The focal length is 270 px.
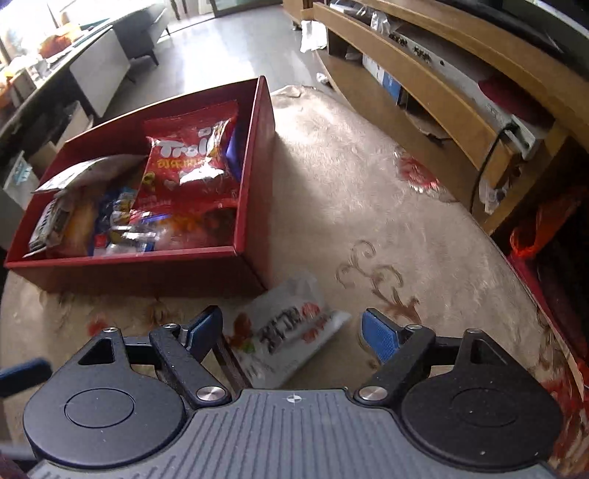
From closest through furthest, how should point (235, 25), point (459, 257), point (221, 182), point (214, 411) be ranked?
point (214, 411) < point (221, 182) < point (459, 257) < point (235, 25)

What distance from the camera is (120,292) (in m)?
0.191

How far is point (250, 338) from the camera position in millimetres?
168

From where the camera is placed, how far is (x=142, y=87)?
1023 millimetres

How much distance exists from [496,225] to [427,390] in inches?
13.20

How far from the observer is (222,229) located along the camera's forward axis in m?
0.163

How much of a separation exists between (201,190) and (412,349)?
0.460 ft

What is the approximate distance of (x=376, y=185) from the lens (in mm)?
220

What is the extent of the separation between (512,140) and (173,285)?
0.323 meters

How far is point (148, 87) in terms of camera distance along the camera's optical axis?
1.006 metres

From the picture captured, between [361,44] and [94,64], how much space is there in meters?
0.999

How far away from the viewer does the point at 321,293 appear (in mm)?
185

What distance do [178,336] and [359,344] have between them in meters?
0.117

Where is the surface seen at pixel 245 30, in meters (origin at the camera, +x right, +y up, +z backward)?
(-0.293, 1.317, -1.250)

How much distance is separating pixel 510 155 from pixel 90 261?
0.345 metres

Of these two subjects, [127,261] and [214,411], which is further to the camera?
[127,261]

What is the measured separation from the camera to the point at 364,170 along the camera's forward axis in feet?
0.747

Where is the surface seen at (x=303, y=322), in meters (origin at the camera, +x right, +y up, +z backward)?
(0.006, -0.044, -0.161)

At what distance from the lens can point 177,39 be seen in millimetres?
1416

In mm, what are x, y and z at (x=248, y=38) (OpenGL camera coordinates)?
(-243, 1127, -1144)

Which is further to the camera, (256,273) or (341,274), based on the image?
(341,274)

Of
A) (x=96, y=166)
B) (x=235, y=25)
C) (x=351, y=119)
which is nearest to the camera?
(x=96, y=166)

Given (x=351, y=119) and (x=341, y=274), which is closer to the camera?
(x=341, y=274)
